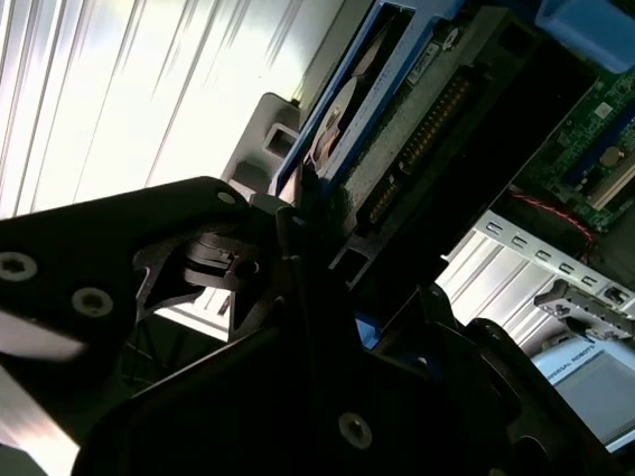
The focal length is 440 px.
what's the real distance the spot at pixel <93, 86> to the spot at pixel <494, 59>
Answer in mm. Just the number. 411
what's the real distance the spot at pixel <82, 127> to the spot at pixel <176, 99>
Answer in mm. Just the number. 101
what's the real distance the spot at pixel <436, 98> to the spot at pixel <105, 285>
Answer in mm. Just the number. 86
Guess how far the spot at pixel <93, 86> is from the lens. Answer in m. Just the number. 0.411
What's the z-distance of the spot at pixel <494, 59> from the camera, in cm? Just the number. 10.3
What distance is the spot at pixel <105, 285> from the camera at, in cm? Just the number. 7.2
